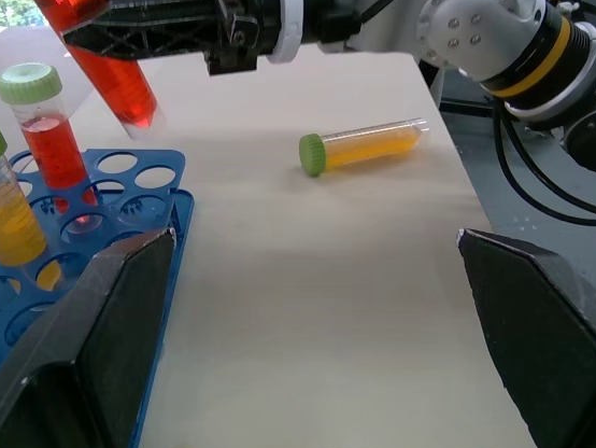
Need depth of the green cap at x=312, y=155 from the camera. 35.9 centimetres
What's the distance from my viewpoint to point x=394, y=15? 22.8 centimetres
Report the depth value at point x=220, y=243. 31.1 centimetres
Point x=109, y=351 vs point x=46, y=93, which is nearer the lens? point x=109, y=351
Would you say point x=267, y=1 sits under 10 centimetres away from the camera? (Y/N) N
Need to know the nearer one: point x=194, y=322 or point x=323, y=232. point x=194, y=322
